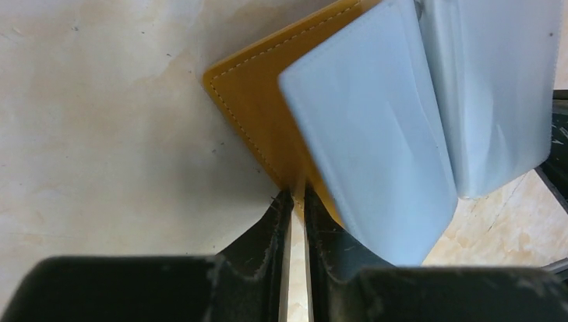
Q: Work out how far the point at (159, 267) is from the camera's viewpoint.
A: 0.041m
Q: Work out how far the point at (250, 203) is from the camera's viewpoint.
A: 0.145m
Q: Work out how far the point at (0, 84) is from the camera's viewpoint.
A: 0.093m
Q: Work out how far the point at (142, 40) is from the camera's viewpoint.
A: 0.105m
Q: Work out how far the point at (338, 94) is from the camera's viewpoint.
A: 0.097m
